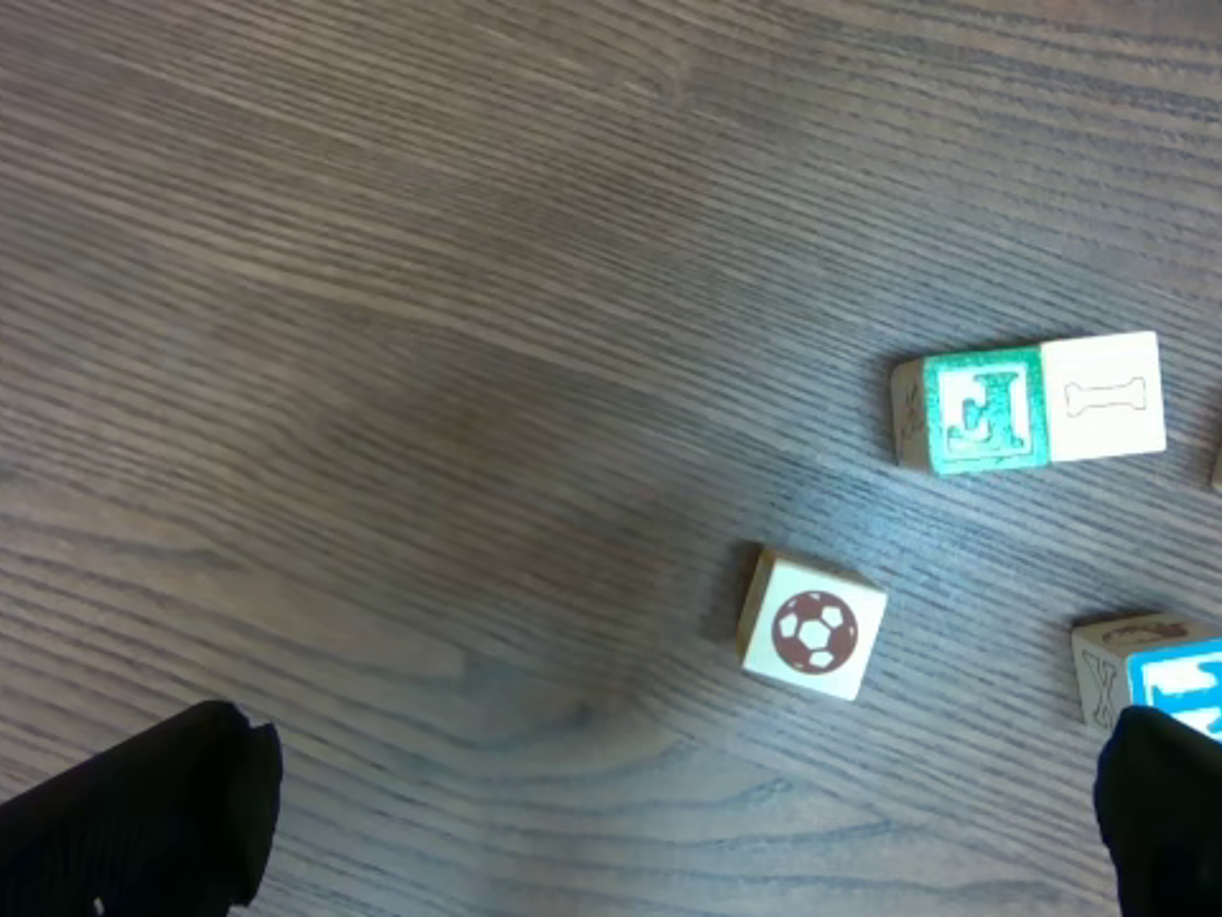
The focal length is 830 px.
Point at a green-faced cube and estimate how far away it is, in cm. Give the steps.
Location: (968, 396)
Edge pixels: (964, 355), (974, 470)
Apparent span = √((974 - 964)² + (470 - 355)²) = 115 px
Real span ≈ 2.9 cm
Depth = focal length · real span / apparent span = 830 · 2.9 / 115 = 20.9 cm
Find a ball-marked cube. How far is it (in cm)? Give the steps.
Location: (810, 625)
Edge pixels: (792, 684), (826, 567)
Apparent span = √((826 - 792)² + (684 - 567)²) = 122 px
Real span ≈ 3.1 cm
Depth = focal length · real span / apparent span = 830 · 3.1 / 122 = 21.1 cm
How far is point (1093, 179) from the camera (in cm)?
23.8
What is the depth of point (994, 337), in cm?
23.9
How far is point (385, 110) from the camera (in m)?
0.240
